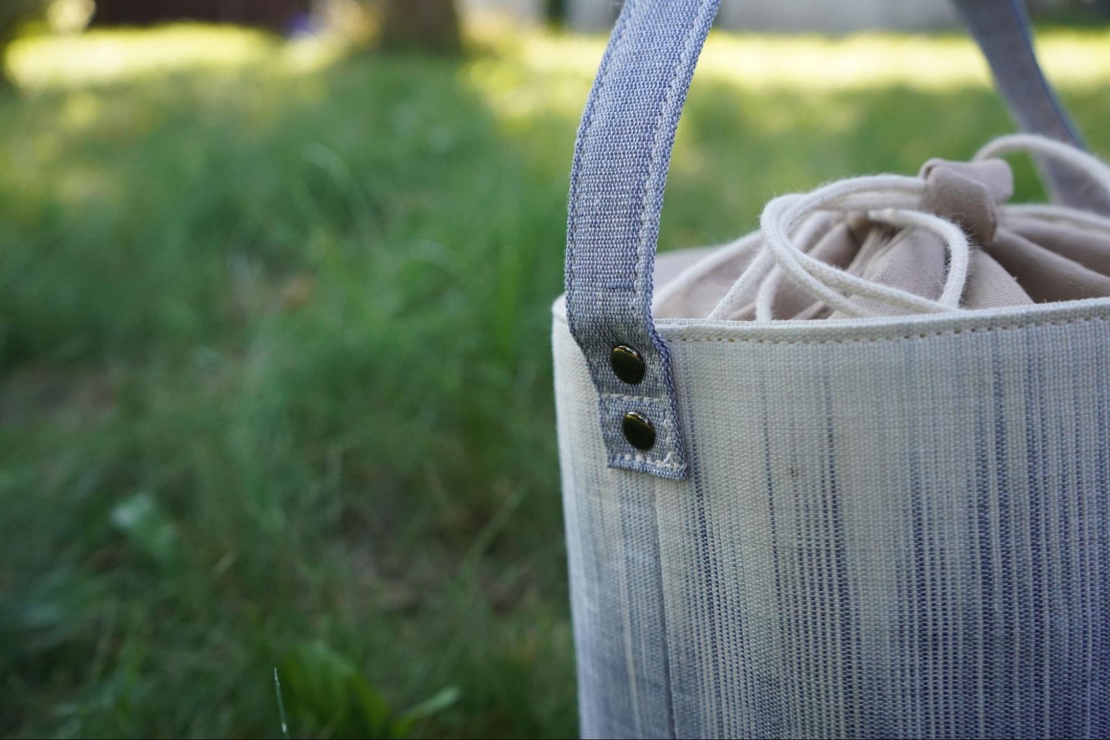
The white drawstring cord at (837, 280) lies at a distance from the spot at (851, 388) of about 41 millimetres.
The white drawstring cord at (837, 280) is at a depth of 357 millimetres.
The spot at (851, 388) has a depth from the camera of 333 millimetres.
The distance from the camera to the spot at (620, 320) comes out to 345 millimetres.
